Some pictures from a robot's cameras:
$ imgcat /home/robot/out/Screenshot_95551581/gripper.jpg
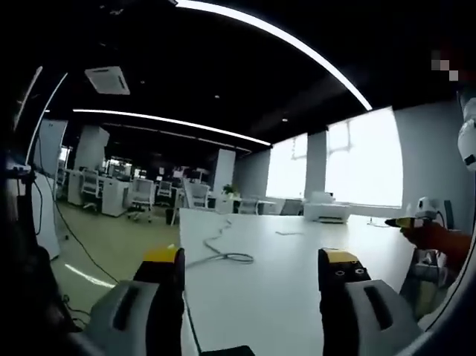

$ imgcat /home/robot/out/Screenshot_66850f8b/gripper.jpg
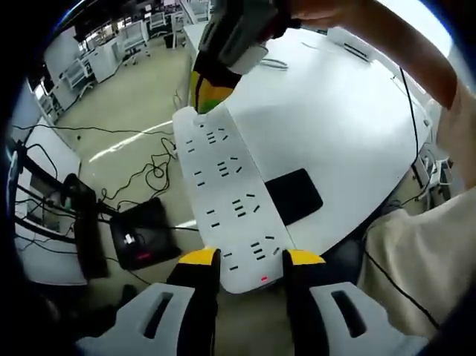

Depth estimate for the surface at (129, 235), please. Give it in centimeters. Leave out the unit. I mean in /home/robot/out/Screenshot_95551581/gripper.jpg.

177

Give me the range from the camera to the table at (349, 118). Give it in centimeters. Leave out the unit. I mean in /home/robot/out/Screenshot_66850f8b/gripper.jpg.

24

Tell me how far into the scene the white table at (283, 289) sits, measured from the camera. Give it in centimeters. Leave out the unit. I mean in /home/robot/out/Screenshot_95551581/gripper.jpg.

23

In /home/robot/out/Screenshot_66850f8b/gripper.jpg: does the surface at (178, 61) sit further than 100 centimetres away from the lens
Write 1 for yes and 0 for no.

1

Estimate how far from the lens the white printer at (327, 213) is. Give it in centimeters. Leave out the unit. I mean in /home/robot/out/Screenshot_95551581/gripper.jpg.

119

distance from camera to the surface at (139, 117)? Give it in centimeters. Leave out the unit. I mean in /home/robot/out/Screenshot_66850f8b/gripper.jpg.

114

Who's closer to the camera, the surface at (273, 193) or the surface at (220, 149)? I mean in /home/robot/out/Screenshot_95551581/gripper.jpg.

surface at (273, 193)

